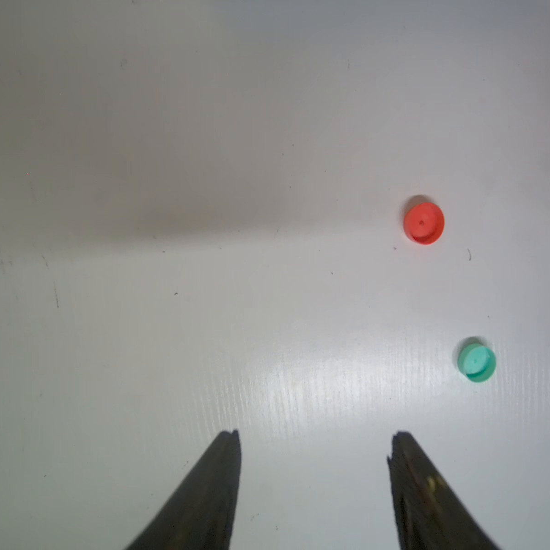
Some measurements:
Q1. Which direction, left or right, would the green cap near 477,361 travel in this view if relocated to the gripper's other side?
Options: right | left
A1. left

Q2. Suppose you trimmed away the left half of the picture. Would most of the green cap near 477,361 remain?
Options: no | yes
A2. yes

Q3. After a vertical flip (top swapped with bottom), which half of the image would the small red cap near 425,220 be in, right or left?
Options: left | right
A3. right

